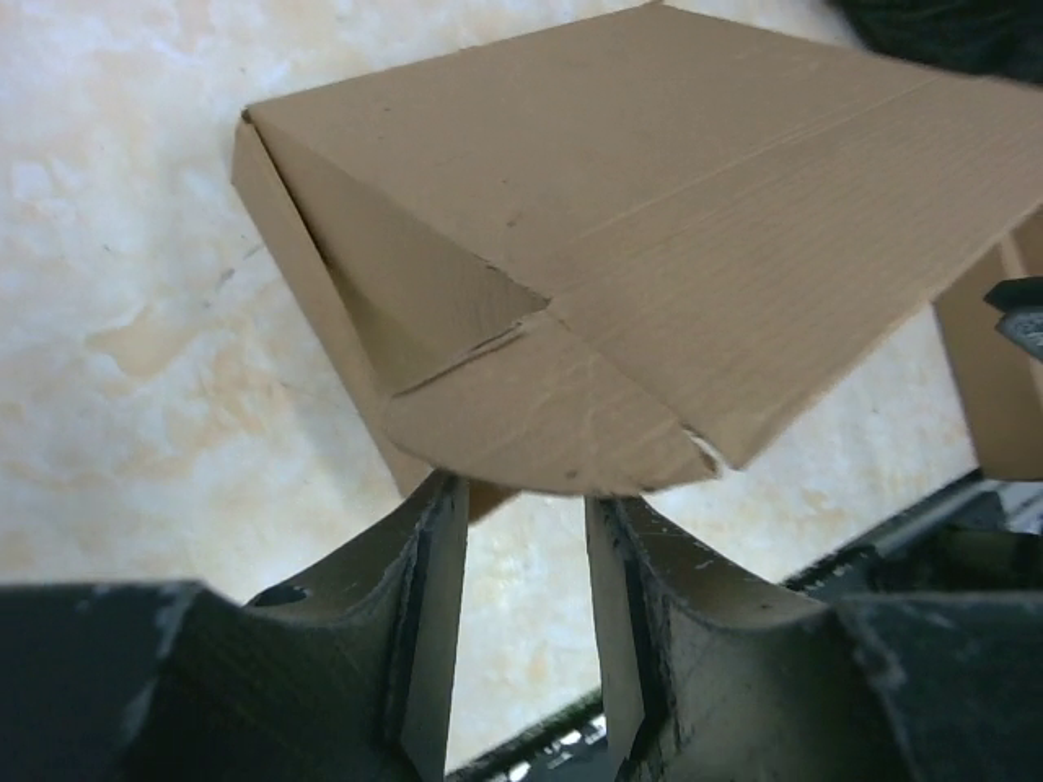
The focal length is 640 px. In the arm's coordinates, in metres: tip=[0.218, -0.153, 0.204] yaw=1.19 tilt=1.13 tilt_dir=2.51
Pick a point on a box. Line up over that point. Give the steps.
Box: at (652, 245)
Going straight down, the gripper lands at: (533, 473)
Offset right in the image ≈ 0.031 m
Offset up in the image ≈ 0.061 m
Image right, in the arm's axes = (cos(yaw), sin(yaw)) = (cos(1.19), sin(1.19)) = (0.372, 0.928)
Image up, in the arm's axes = (-sin(yaw), cos(yaw)) = (-0.928, 0.372)
Move = offset right · image right + offset up · image up = 0.031 · (0.372, 0.928) + 0.061 · (-0.928, 0.372) = (-0.045, 0.051) m
Goal = tip + move = (0.218, -0.153) + (-0.045, 0.051) = (0.173, -0.102) m
Length of the move = √((-0.045)² + 0.051²) = 0.068 m
Lined up to begin with (within 0.02 m)? 0.068 ≥ 0.02, so no
